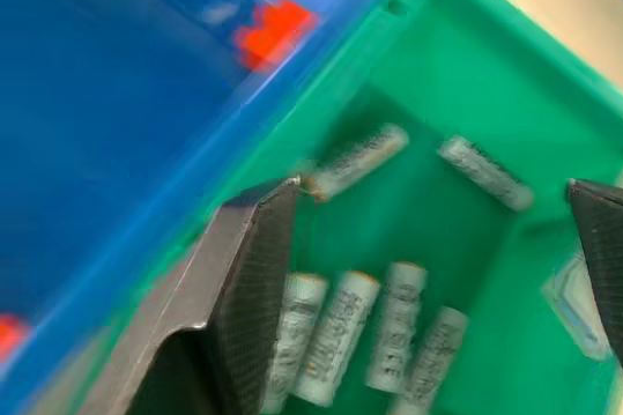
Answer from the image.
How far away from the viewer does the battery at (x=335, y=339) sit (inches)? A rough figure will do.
7 inches
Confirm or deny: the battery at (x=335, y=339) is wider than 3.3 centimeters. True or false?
False
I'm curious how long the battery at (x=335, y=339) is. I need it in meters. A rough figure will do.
0.05 meters
